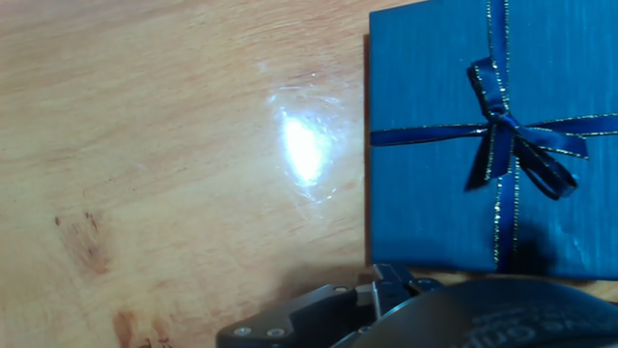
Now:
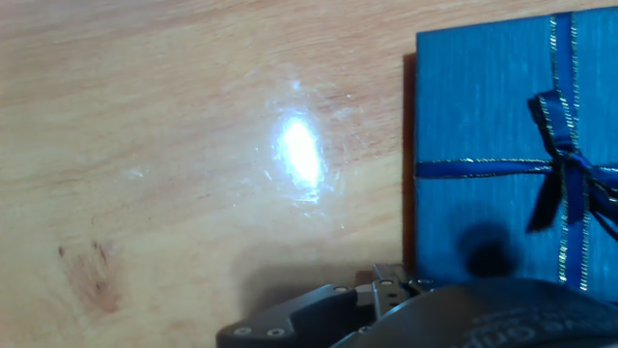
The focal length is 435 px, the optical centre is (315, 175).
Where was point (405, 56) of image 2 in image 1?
[365, 36]
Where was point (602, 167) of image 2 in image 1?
[530, 127]
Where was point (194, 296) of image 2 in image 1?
[175, 259]
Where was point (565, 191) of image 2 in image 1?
[494, 150]
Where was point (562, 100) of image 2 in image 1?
[494, 66]
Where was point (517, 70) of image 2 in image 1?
[456, 41]
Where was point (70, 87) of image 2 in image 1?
[61, 75]
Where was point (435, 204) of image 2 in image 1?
[387, 169]
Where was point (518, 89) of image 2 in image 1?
[457, 59]
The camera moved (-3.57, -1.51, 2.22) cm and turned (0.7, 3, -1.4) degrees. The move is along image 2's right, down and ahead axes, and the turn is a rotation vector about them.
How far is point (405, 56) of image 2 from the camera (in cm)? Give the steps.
In image 1: (365, 36)
Lens distortion: small
Without the rotation = (365, 36) rotated by (-0.7, -3, 1.4) degrees = (345, 43)
Disparity in x = 345 − 405 = -60 px
Pixels from centre = 345 − 315 = 30 px
Depth = (focal length × move right − pixels from centre × move ahead) / disparity = (435 × (-3.57) − 30 × 2.22) / (-60) = (-1552.95 − 66.6) / (-60) = -1619.55 / (-60) = 27.0 cm
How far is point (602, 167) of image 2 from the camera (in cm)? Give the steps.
In image 1: (530, 127)
Lens distortion: small
Without the rotation = (530, 127) rotated by (-0.7, -3, 1.4) degrees = (503, 138)
Disparity in x = 503 − 602 = -99 px
Pixels from centre = 503 − 315 = 188 px
Depth = (focal length × move right − pixels from centre × move ahead) / disparity = (435 × (-3.57) − 188 × 2.22) / (-99) = (-1552.95 − 417.36) / (-99) = -1970.31 / (-99) = 19.9 cm
